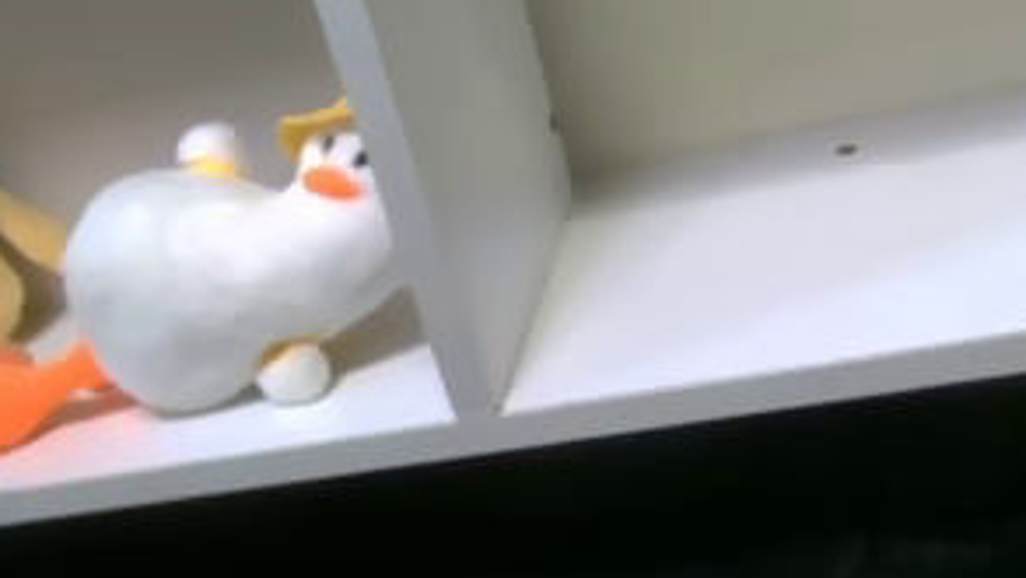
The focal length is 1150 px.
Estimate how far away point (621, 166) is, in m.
0.494
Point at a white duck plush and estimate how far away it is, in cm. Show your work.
Pixel: (225, 271)
Edges: (145, 172), (186, 410)
Size in the image = sqrt((186 - 145)^2 + (410 - 172)^2) = 242 px
True size ≈ 7.6 cm
Distance from the camera = focal length * true size / size in the image = 1150 * 7.6 / 242 = 36.1 cm
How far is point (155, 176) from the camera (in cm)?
36.0
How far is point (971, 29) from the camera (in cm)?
46.6
